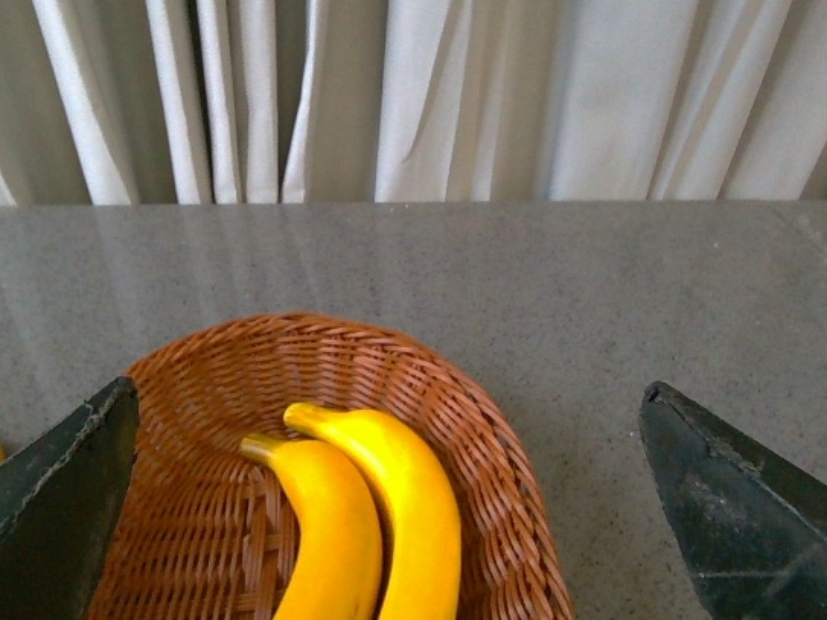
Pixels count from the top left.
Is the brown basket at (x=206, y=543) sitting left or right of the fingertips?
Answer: left
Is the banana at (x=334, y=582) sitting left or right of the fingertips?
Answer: left
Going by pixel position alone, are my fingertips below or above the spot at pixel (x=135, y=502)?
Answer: above
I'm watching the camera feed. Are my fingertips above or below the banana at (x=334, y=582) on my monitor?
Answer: above
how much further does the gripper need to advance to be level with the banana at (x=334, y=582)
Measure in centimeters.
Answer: 7.1
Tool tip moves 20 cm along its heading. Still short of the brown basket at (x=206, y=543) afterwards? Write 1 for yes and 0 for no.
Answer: 0
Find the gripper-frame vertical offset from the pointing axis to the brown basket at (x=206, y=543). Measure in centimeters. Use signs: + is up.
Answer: -20.5
